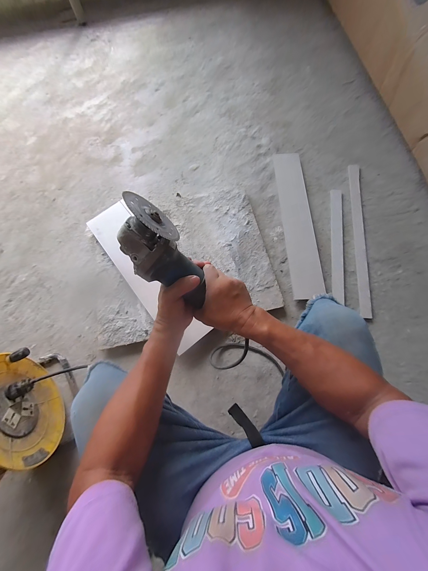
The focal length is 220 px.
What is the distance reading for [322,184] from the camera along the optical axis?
0.862 metres

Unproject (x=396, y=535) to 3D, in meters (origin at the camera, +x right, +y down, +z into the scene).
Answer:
(0.138, 0.188, 0.165)

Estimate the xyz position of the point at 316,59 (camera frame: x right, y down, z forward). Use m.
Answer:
(0.540, -1.190, 1.152)

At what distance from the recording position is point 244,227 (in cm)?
79.2

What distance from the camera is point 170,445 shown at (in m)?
0.363

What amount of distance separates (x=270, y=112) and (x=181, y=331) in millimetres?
1128

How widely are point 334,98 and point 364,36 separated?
0.857 feet

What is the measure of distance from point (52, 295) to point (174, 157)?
745 mm

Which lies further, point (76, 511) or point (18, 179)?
point (18, 179)

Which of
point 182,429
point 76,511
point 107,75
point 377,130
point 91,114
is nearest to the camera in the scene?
point 76,511

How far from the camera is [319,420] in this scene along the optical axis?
0.368 metres

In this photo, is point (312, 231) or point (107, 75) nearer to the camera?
point (312, 231)

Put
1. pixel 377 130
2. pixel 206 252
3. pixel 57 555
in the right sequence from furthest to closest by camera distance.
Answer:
pixel 377 130 > pixel 206 252 > pixel 57 555

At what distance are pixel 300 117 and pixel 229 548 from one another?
4.422 feet

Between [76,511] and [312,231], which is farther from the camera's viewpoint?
[312,231]

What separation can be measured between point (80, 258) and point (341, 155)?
1133 millimetres

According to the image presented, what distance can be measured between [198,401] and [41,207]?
996 mm

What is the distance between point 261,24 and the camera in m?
1.258

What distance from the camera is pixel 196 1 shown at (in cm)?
134.0

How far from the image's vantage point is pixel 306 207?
807mm

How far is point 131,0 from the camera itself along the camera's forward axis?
132.1cm

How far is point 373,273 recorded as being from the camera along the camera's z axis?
2.459ft

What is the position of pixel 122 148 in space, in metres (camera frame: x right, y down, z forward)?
(-0.413, -0.614, 0.985)
